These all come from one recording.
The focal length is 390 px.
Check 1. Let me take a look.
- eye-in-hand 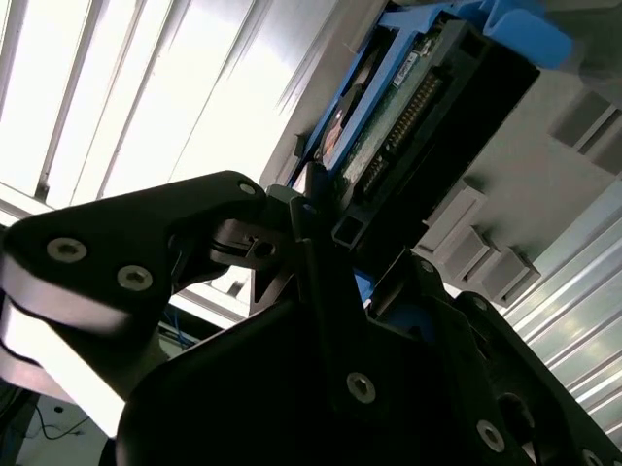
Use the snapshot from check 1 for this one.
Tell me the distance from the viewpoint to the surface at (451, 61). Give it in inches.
3.7 in
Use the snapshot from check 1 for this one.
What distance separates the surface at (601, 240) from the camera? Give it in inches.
11.0 in
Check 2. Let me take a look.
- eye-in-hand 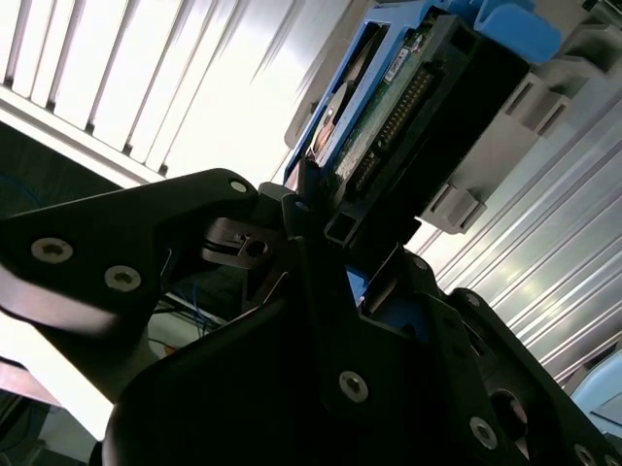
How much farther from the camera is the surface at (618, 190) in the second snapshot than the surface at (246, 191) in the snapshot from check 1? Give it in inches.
10.4 in
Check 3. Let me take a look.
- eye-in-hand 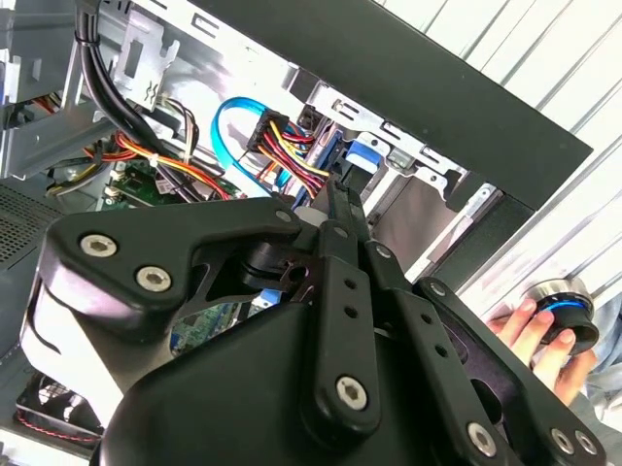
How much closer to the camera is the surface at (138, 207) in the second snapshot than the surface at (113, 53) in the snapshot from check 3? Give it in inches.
9.1 in
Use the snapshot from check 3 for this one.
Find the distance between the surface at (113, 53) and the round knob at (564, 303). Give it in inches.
19.1 in
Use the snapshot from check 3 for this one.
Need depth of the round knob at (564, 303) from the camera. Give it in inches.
15.4 in
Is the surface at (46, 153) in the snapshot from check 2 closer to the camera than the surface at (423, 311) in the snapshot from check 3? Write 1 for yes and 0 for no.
0
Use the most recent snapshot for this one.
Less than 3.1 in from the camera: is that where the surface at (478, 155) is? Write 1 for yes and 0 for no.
0
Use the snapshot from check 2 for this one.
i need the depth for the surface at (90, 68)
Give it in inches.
13.7 in
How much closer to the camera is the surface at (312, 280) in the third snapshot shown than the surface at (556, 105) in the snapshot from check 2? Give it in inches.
8.4 in
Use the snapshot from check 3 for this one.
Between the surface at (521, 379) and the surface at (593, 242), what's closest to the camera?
the surface at (521, 379)
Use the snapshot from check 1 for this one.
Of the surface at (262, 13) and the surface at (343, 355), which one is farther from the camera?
the surface at (262, 13)
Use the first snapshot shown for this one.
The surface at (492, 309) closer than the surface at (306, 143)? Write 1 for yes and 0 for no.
1
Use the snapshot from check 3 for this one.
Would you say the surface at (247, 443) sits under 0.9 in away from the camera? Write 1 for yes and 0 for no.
0
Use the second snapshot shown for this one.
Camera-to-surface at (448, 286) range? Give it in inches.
17.4 in
